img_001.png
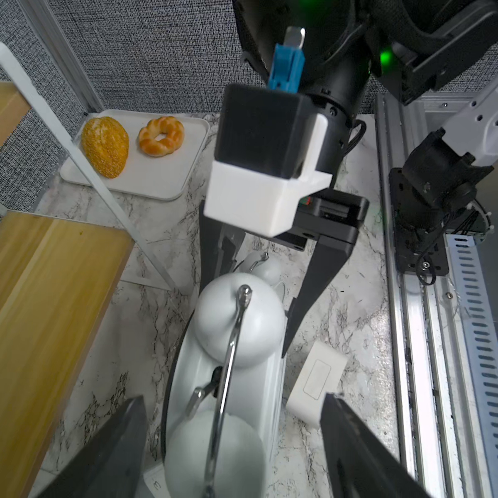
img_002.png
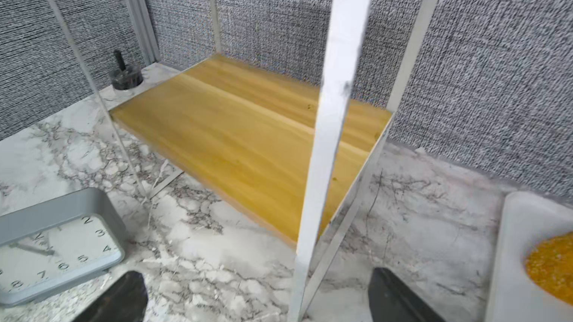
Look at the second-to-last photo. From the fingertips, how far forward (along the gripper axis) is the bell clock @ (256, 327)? 4.4 cm
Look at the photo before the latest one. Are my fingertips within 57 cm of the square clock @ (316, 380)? Yes
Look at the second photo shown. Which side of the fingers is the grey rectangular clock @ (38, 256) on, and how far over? Left by 26.0 cm
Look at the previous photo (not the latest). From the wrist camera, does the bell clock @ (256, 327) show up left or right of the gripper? Right
